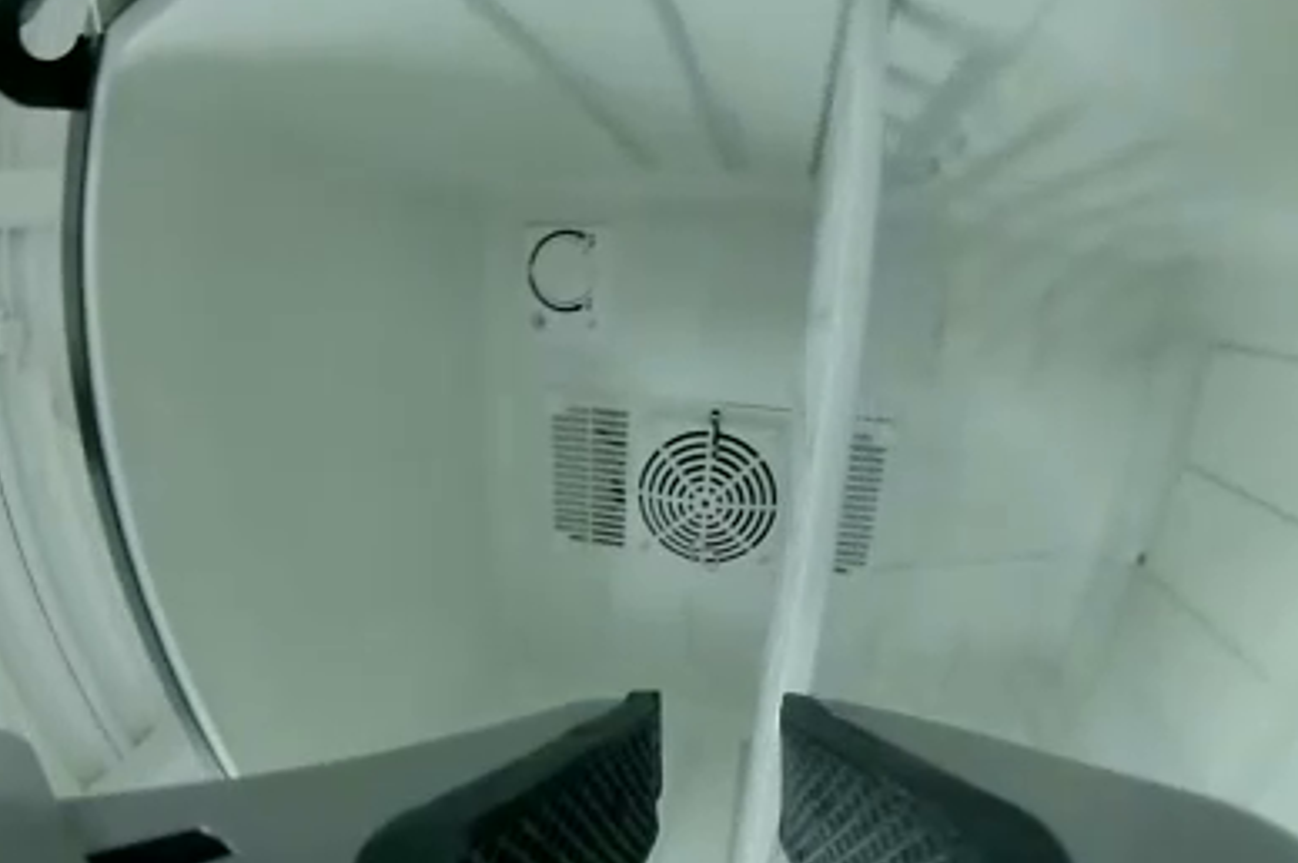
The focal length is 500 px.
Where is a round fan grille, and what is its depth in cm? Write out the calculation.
Location: (710, 500)
Edge pixels: (659, 448), (758, 547)
Size in the image = √((758 − 659)² + (547 − 448)²) = 140 px
Actual size ≈ 8.1 cm
Distance = focal length × actual size ÷ size in the image = 500 × 8.1 ÷ 140 = 28.9 cm
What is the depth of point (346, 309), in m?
0.193
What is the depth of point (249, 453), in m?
0.152
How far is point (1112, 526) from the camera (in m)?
0.247
